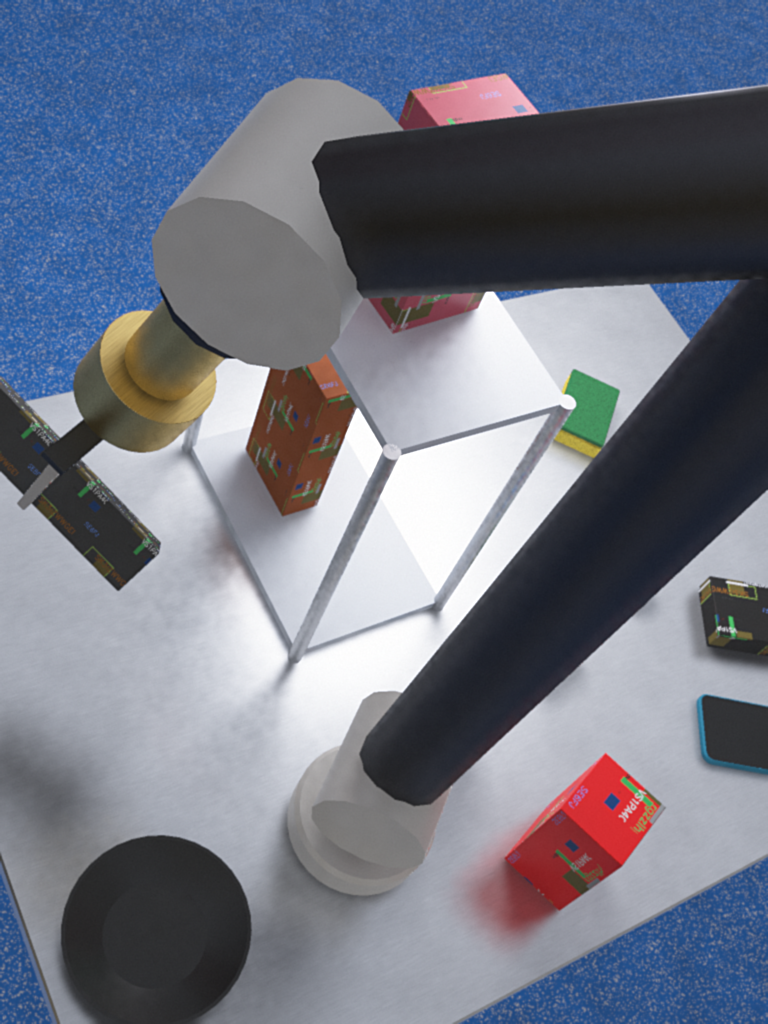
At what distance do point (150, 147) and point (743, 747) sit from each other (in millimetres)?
1780

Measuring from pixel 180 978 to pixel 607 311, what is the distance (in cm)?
92.0

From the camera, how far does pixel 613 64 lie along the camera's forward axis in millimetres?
3039

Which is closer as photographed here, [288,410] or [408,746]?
[408,746]

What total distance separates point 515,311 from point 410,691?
0.719 metres

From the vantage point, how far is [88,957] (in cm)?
89.3

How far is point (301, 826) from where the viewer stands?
3.181ft

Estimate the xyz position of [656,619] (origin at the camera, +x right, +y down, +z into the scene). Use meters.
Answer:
(0.278, 0.110, 1.226)

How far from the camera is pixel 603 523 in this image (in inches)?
23.07

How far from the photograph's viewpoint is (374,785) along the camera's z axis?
0.880 metres

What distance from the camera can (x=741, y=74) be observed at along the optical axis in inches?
125.23

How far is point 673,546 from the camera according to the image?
574 millimetres

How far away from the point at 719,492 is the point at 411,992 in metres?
0.588

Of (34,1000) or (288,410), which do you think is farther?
(34,1000)

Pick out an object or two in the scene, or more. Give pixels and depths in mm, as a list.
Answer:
- plate [156, 931]: 924 mm

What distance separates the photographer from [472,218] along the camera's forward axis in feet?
1.573

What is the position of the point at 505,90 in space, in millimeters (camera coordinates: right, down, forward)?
(82, -285, 813)

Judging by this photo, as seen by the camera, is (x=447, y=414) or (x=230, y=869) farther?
(x=230, y=869)
